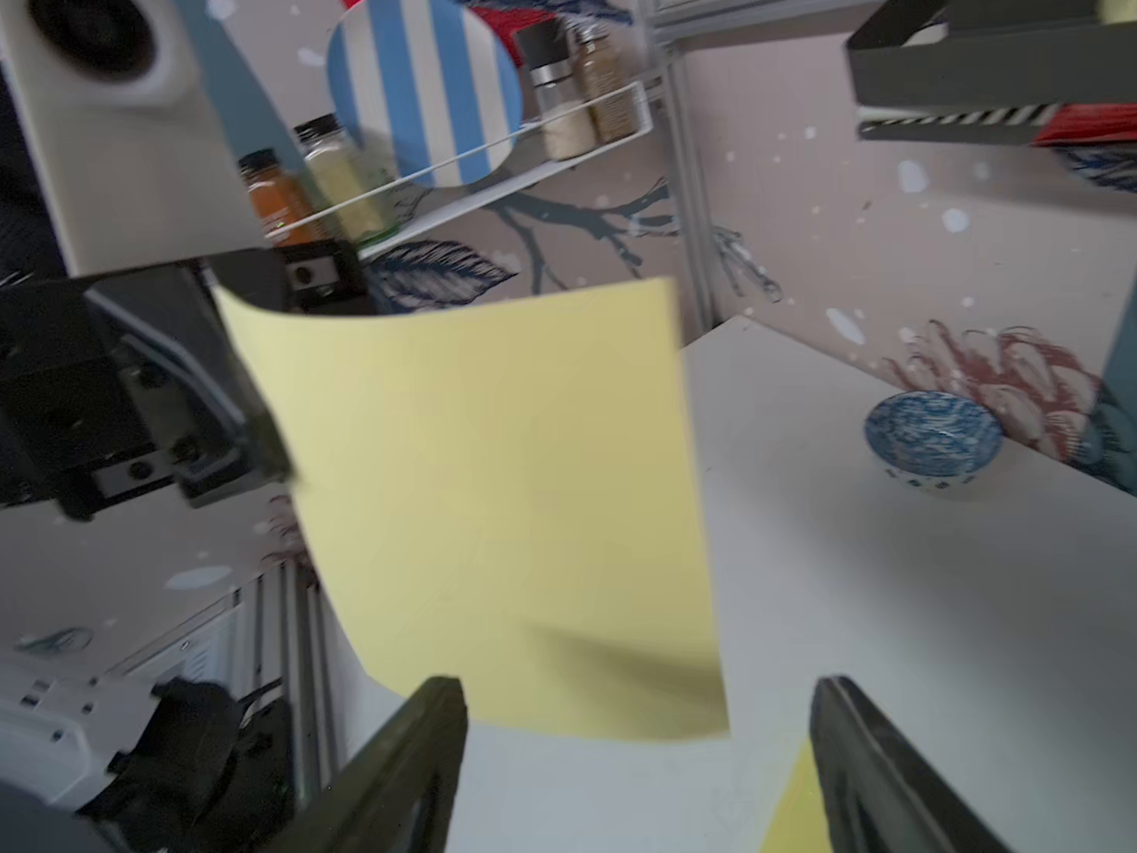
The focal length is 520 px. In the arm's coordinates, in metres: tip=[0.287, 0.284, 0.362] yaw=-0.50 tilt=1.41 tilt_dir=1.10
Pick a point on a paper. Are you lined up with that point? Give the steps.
Paper: at (483, 499)
Where the gripper would land if lowered vertically: (660, 755)
Gap right in the image ≈ -0.020 m
Gap up in the image ≈ 0.019 m
Image right, in the arm's axes = (cos(yaw), sin(yaw)) = (cos(-0.50), sin(-0.50)) = (0.878, -0.479)
Image up, in the arm's axes = (-sin(yaw), cos(yaw)) = (0.479, 0.878)
Move = gap right × image right + gap up × image up = -0.020 × (0.878, -0.479) + 0.019 × (0.479, 0.878) = (-0.008, 0.026) m
Target = tip + move = (0.287, 0.284) + (-0.008, 0.026) = (0.279, 0.310) m
Distance to move = √((-0.008)² + 0.026²) = 0.027 m
Lined up (within 0.02 m)? 0.027 ≥ 0.02, so no
